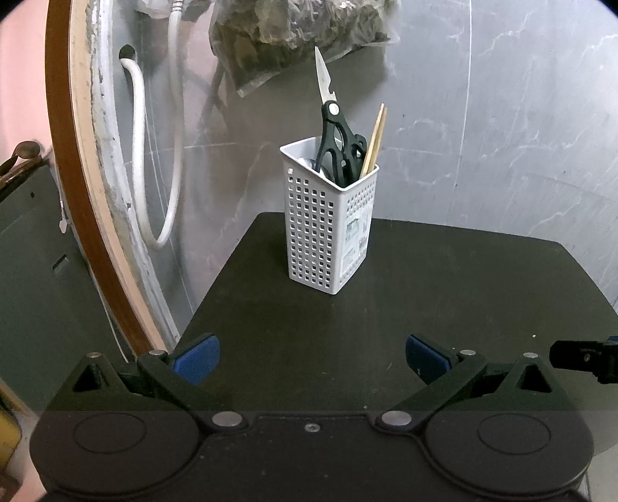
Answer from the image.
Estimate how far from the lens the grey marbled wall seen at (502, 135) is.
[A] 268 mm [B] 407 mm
B
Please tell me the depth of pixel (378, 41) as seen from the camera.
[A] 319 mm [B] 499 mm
A
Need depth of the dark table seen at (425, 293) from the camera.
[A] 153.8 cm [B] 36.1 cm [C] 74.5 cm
B
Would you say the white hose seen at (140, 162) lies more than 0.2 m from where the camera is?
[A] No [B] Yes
B
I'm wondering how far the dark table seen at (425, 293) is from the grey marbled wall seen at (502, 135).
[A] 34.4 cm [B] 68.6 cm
A
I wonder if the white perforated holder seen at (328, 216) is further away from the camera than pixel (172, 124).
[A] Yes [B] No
B
